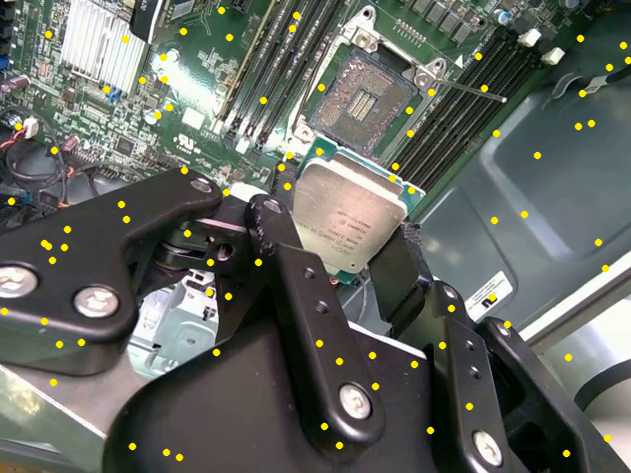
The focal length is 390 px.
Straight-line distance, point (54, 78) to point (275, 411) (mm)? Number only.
288
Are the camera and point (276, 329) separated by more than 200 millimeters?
no
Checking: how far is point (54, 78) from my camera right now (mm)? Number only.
256
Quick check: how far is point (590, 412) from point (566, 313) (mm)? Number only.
221
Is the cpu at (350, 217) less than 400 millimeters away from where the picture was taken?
yes
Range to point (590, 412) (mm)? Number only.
316
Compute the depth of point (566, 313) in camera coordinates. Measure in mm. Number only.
165
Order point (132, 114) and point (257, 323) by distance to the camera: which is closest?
point (257, 323)
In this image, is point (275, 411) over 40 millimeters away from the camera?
yes
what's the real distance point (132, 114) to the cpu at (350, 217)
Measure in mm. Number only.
203
